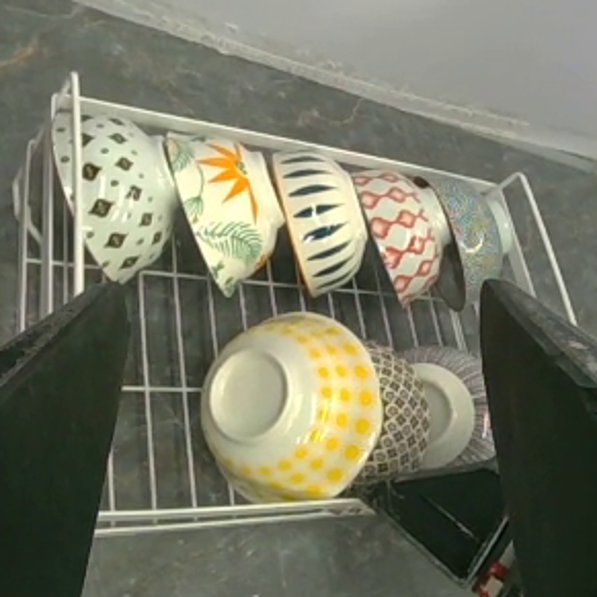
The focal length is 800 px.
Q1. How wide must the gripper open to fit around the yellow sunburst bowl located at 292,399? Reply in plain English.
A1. Side to side, the width of the yellow sunburst bowl located at 292,399 is about 10.5 cm.

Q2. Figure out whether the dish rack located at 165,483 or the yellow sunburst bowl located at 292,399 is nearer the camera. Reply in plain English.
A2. Comparing the yellow sunburst bowl located at 292,399 with the dish rack located at 165,483, the nearer to the camera is the yellow sunburst bowl.

